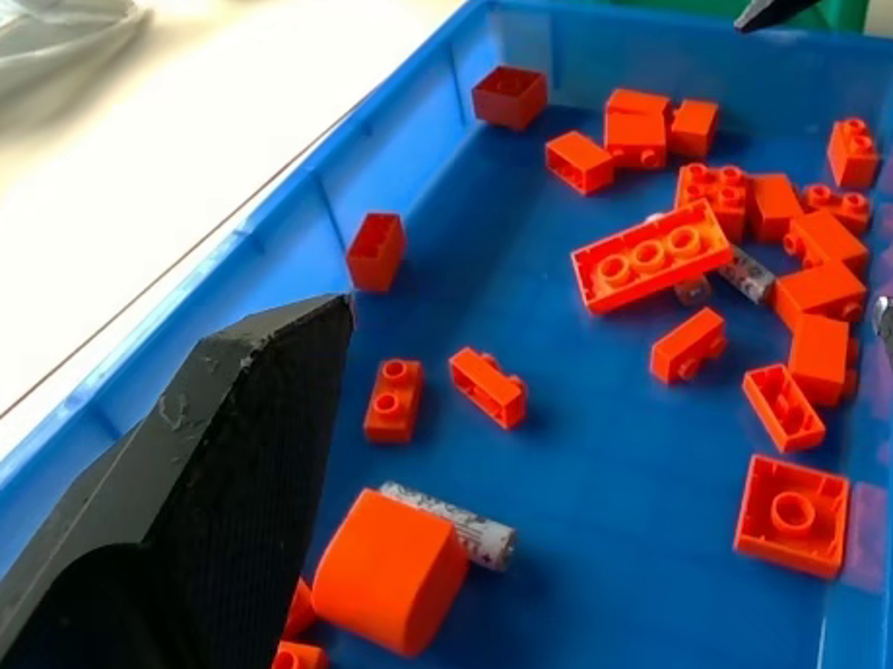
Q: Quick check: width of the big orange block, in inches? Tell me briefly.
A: 1.5 in or so.
